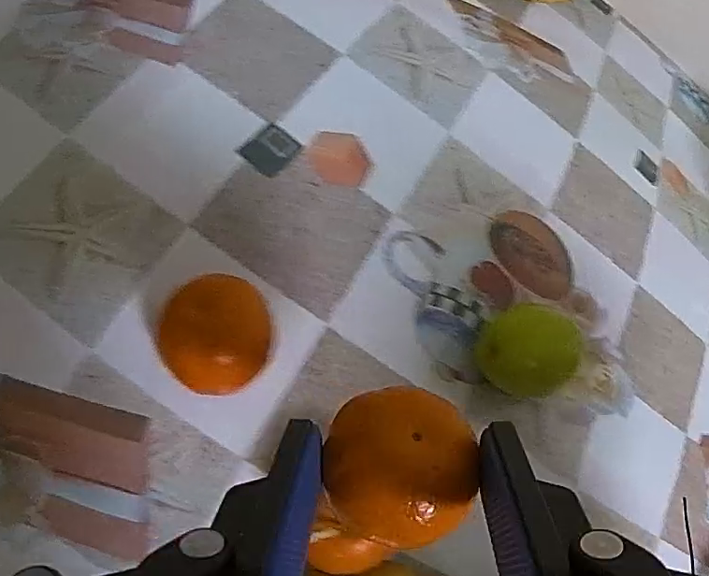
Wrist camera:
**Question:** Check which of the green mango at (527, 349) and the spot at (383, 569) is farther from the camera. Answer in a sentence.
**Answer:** The green mango at (527, 349) is further.

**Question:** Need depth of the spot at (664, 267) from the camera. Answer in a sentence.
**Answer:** The depth is 30.1 centimetres.

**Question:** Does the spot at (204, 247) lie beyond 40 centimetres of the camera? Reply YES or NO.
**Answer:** NO.

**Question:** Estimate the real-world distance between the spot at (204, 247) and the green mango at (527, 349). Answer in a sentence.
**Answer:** It comes to 12.9 centimetres.

